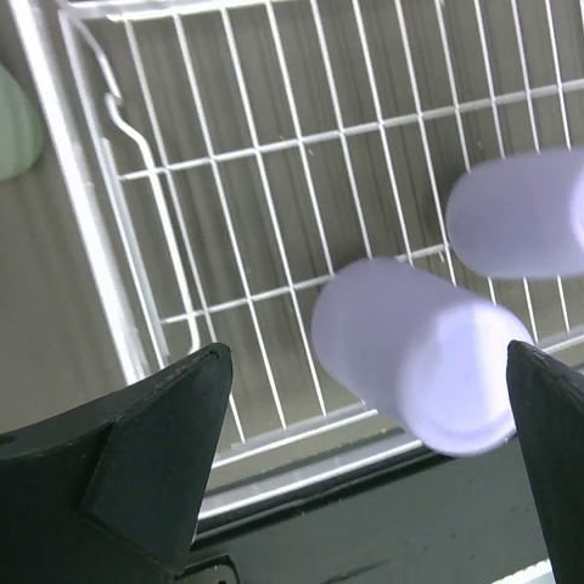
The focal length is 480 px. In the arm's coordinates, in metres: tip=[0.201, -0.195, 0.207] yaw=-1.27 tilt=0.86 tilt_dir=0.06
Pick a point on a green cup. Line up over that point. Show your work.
Green cup: at (5, 122)
Where the gripper would land: (296, 308)
Gap right in the picture ≈ -0.149 m
Gap up in the picture ≈ 0.099 m
Picture right, in the arm's axes = (cos(yaw), sin(yaw)) = (cos(-1.27), sin(-1.27)) = (0.296, -0.955)
Picture up, in the arm's axes = (-sin(yaw), cos(yaw)) = (0.955, 0.296)
Move = gap right × picture right + gap up × picture up = -0.149 × (0.296, -0.955) + 0.099 × (0.955, 0.296) = (0.050, 0.172) m
Target = tip + move = (0.201, -0.195) + (0.050, 0.172) = (0.251, -0.023) m
Distance to move = √(0.050² + 0.172²) = 0.179 m
Already lined up (within 0.02 m)? 0.179 ≥ 0.02, so no
